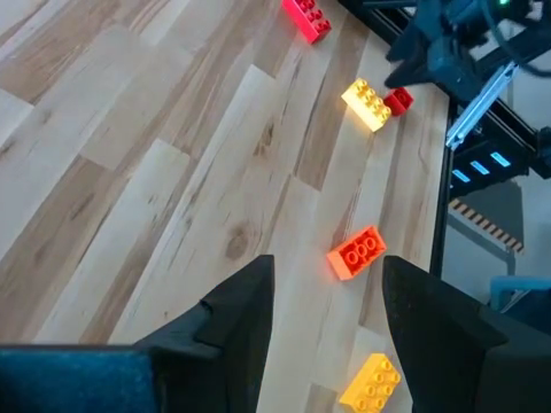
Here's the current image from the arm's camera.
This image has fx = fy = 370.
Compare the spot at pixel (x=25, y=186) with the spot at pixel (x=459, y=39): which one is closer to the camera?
Looks like the spot at pixel (x=25, y=186).
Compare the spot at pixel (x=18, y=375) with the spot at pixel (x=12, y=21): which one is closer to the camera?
Looks like the spot at pixel (x=18, y=375).
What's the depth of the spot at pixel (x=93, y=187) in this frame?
The spot at pixel (x=93, y=187) sits about 30.8 cm away.
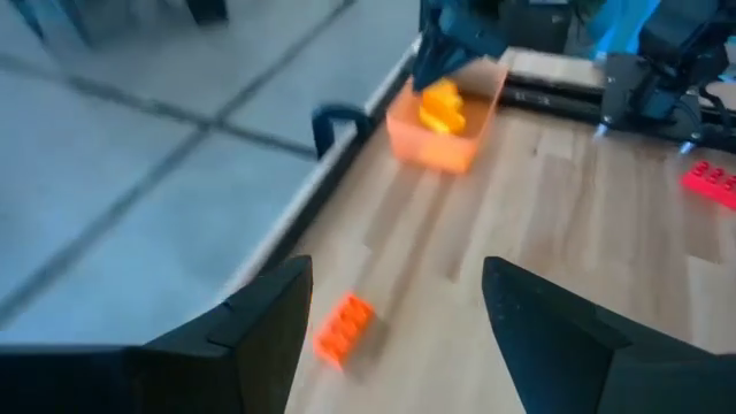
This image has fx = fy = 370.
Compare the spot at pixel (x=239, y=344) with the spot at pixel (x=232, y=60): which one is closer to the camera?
Looks like the spot at pixel (x=239, y=344).
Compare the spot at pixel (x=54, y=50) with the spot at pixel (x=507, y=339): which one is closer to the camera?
Looks like the spot at pixel (x=507, y=339).
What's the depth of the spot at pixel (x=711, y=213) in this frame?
The spot at pixel (x=711, y=213) sits about 43.8 cm away.
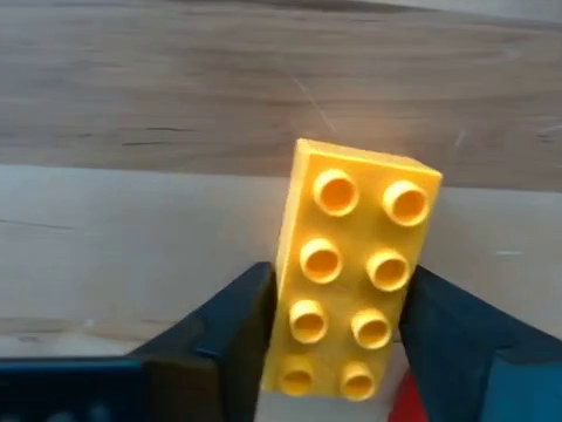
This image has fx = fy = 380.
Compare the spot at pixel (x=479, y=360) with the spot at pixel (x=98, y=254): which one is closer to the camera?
Looks like the spot at pixel (x=479, y=360).
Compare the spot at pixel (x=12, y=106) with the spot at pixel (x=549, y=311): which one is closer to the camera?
Looks like the spot at pixel (x=12, y=106).
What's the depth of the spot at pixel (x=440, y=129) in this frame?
The spot at pixel (x=440, y=129) sits about 9.3 cm away.
